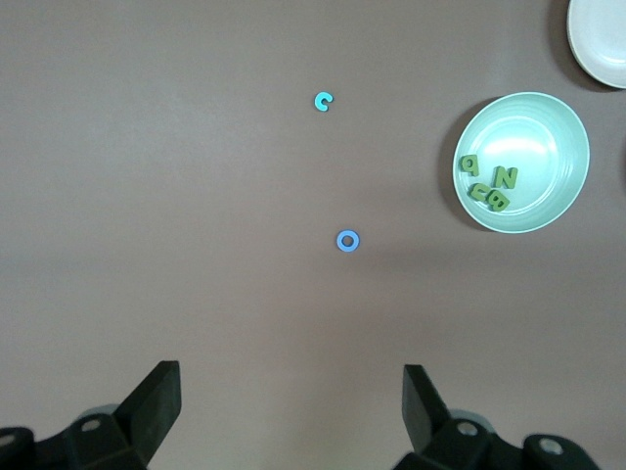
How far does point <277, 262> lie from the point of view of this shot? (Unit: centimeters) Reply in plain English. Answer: Point <277, 262> lies at roughly 58.1 centimetres from the camera.
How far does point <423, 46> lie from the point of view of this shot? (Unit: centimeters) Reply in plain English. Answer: Point <423, 46> lies at roughly 52.4 centimetres from the camera.
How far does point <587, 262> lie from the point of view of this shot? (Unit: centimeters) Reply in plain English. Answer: Point <587, 262> lies at roughly 59.6 centimetres from the camera.
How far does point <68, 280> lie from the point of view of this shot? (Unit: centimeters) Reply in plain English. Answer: Point <68, 280> lies at roughly 57.6 centimetres from the camera.
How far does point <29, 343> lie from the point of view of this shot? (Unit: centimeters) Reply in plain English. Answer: Point <29, 343> lies at roughly 59.5 centimetres from the camera.
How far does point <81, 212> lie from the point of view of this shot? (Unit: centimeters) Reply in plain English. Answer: Point <81, 212> lies at roughly 55.6 centimetres from the camera.
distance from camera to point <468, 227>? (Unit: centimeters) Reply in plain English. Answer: The camera is separated from point <468, 227> by 57.9 centimetres.
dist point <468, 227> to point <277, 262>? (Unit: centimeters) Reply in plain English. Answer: Going straight from point <468, 227> to point <277, 262> covers 29.7 centimetres.
